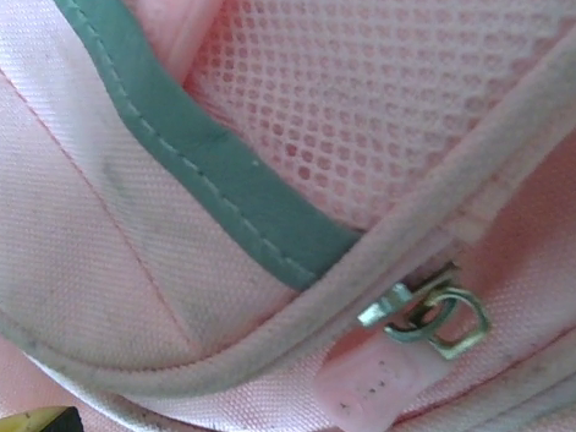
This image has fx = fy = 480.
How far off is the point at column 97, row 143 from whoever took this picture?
8.6 centimeters
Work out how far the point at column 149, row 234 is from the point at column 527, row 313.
6.3 centimeters
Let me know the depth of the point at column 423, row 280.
7.1 centimeters
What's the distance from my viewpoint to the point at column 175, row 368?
8.1 centimeters
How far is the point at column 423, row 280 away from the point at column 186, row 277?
3.9 centimeters
